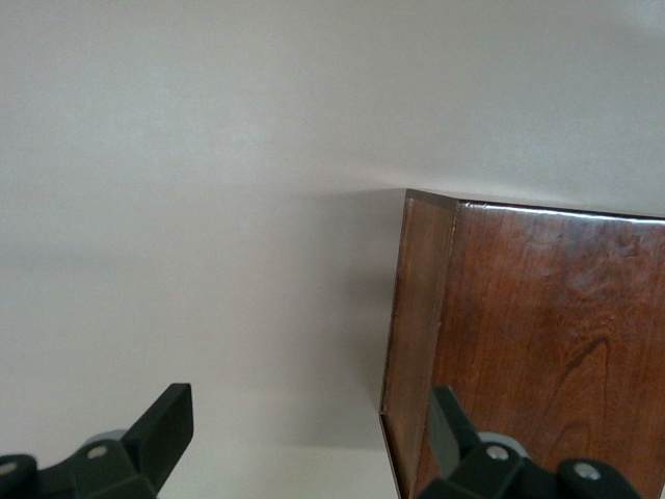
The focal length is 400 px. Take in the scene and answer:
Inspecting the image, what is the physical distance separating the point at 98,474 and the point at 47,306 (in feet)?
1.923

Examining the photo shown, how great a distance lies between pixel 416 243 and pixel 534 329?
0.160 meters

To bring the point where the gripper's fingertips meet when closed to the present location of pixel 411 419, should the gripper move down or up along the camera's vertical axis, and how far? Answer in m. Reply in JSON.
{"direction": "down", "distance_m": 0.115}

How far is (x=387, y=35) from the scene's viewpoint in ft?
1.675

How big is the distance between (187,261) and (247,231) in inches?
3.74

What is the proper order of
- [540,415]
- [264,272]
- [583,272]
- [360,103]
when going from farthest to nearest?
[264,272] > [360,103] > [540,415] > [583,272]

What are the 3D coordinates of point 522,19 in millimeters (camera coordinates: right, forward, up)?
(239, 513, 302)

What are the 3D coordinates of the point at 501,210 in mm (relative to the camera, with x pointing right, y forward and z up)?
(143, 347, 37)

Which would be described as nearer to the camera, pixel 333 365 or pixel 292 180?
pixel 292 180

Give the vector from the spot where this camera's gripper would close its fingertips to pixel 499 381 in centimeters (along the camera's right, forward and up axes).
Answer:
(16.4, 21.3, -5.8)

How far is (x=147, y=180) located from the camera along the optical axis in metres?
0.535

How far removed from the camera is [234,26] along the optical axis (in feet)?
1.646

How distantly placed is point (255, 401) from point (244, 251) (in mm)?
231

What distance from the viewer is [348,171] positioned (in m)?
0.542

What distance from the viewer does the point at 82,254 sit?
55.1cm

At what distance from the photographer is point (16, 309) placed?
563mm

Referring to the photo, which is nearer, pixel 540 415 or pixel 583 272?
pixel 583 272

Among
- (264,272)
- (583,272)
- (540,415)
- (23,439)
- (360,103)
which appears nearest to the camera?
(583,272)

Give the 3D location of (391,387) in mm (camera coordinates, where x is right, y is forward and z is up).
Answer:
(76, 554, -184)

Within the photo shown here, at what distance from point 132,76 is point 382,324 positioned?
1.546ft

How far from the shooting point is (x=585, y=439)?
0.394 meters

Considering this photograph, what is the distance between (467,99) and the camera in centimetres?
52.9

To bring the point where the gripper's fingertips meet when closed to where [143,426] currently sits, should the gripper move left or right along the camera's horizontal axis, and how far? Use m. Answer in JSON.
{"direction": "left", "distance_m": 0.046}

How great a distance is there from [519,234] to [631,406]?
0.699 feet

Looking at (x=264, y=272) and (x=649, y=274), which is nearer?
(x=649, y=274)

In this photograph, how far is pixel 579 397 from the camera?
385mm

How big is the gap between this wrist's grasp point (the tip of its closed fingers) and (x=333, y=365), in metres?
0.446
